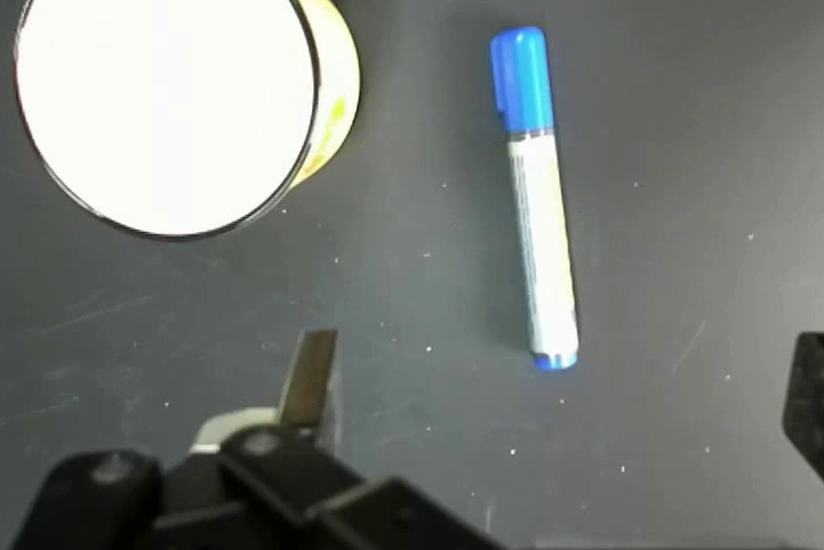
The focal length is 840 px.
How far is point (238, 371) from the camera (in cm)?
36.3
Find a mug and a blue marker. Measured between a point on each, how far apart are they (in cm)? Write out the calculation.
Mug: pixel (186, 73), depth ≈ 24.7 cm
Blue marker: pixel (517, 48), depth ≈ 30.1 cm
Offset across the image ≈ 10.6 cm
Depth offset = 30.1 - 24.7 = 5.4 cm
Total distance = sqrt(offset across the image^2 + depth offset^2) = sqrt(10.6^2 + 5.4^2) = 11.9 cm
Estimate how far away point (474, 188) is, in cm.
33.1
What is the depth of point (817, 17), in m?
0.300
